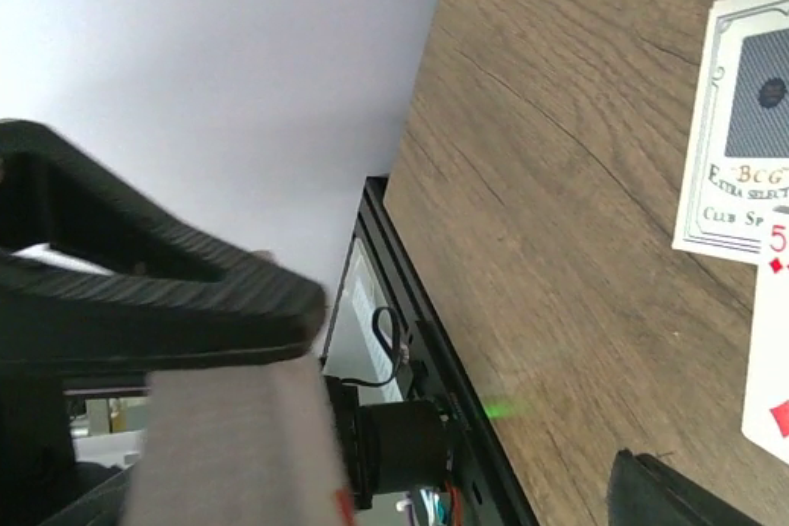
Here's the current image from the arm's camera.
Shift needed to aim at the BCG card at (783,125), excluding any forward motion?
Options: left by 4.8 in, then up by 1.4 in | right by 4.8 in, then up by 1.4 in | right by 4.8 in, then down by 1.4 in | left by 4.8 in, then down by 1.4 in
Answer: right by 4.8 in, then up by 1.4 in
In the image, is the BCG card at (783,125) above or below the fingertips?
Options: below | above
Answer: above
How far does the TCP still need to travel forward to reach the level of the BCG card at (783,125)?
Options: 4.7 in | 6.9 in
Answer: 4.7 in
